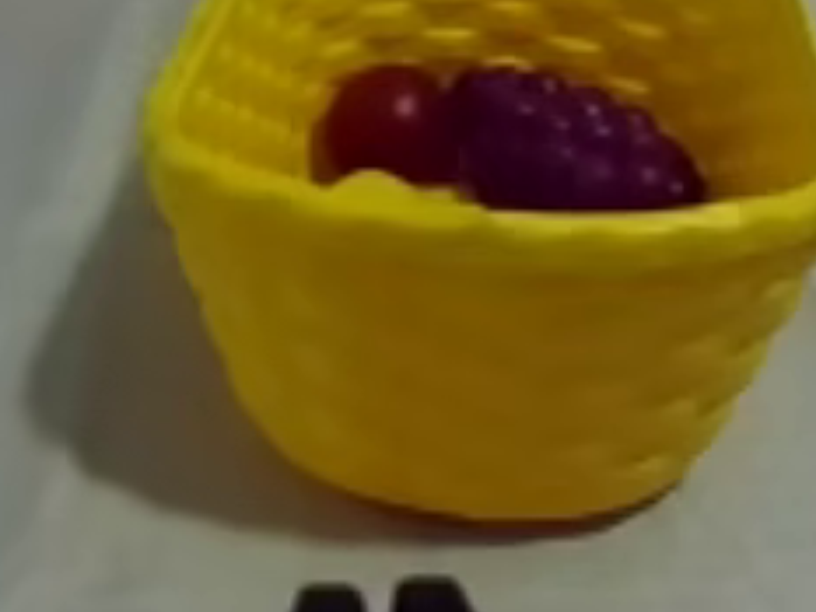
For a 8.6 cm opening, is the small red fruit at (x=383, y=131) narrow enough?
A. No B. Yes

B.

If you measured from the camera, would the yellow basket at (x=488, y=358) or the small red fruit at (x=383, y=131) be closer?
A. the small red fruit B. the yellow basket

B.

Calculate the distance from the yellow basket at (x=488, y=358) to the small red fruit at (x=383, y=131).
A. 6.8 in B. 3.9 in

A.

